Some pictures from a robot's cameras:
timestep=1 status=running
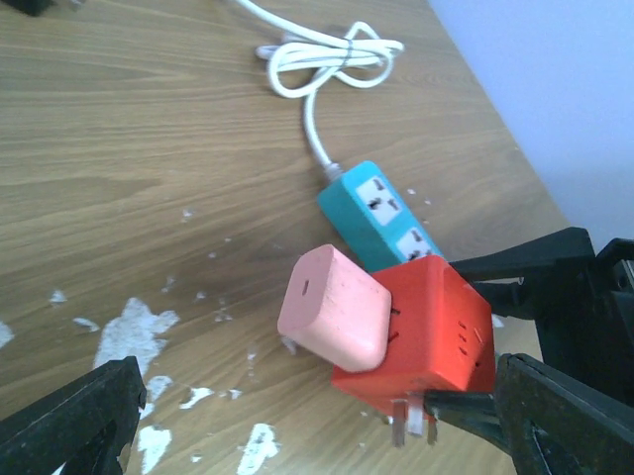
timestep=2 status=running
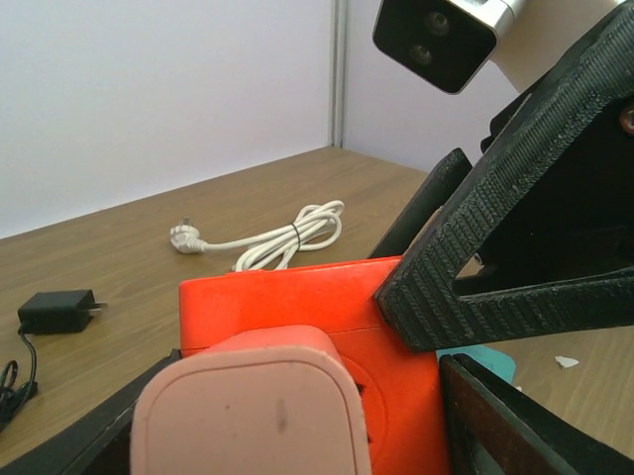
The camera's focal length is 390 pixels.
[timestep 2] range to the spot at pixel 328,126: 901 mm
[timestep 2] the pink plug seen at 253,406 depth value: 54 mm
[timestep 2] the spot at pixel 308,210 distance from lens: 519 mm
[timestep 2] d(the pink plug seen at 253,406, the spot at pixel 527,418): 43 mm
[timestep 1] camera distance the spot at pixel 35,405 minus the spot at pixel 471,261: -133 mm
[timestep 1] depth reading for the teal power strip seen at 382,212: 288 mm
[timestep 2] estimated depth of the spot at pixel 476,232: 82 mm
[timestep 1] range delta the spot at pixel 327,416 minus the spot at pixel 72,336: 57 mm
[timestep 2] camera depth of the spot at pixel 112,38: 525 mm
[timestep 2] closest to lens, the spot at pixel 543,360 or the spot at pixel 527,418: the spot at pixel 527,418
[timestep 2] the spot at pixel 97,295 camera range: 395 mm
